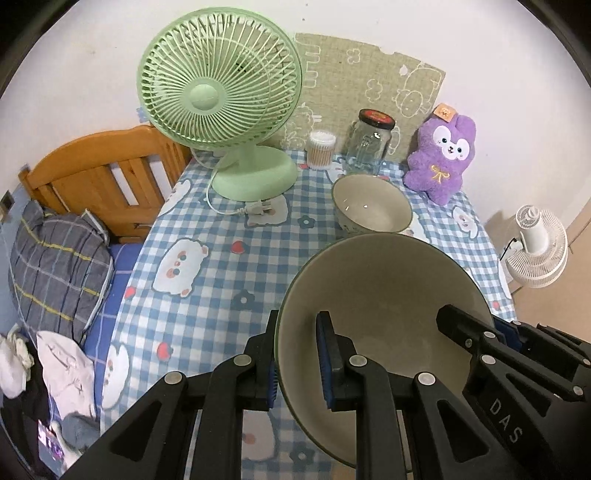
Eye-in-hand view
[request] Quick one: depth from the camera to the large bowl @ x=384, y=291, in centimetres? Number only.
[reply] 13.6
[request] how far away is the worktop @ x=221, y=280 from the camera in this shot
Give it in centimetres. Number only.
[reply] 30.1
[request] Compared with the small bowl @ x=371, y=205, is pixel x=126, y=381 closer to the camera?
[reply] Yep
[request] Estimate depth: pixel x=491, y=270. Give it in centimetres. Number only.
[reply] 34.4
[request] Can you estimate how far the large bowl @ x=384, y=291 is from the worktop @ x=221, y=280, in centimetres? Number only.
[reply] 23.1
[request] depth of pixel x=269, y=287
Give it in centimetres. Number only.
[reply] 30.2
